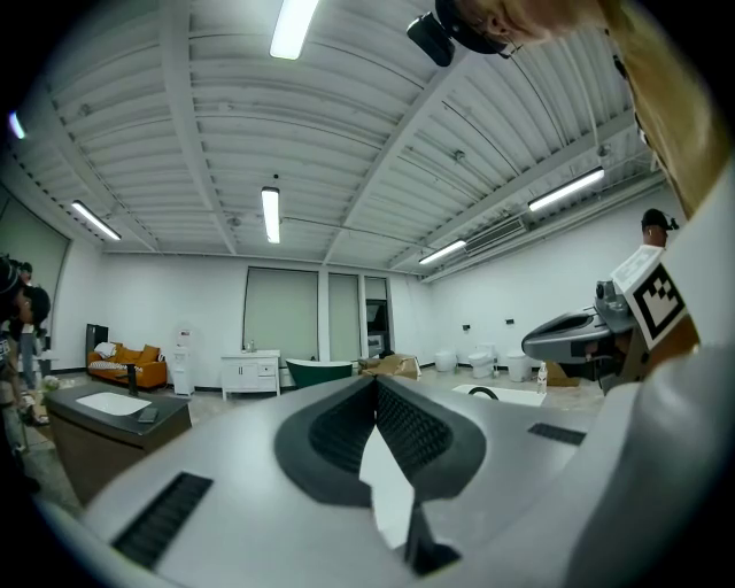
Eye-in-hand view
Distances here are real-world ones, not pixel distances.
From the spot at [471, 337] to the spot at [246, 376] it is 15.3ft.
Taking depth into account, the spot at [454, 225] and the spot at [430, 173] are 3.6ft apart.
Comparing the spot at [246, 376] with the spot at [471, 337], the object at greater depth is the spot at [471, 337].
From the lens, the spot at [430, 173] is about 5.7ft away.
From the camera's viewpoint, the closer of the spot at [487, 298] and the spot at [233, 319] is the spot at [233, 319].
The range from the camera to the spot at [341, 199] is 6.9ft.
